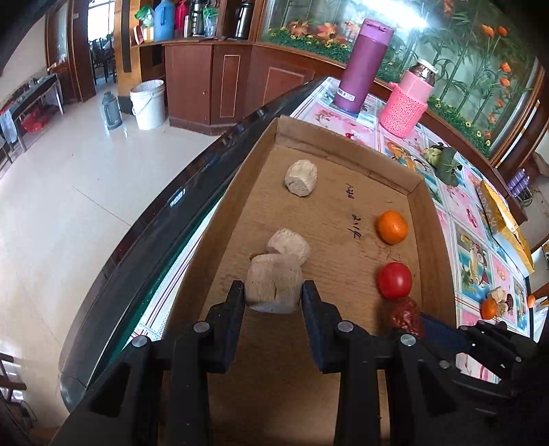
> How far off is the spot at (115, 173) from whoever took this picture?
roughly 43.0 in
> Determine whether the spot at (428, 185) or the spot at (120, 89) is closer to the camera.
the spot at (428, 185)
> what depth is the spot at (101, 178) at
roughly 41.4 in
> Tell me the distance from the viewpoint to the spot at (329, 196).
roughly 8.2 in
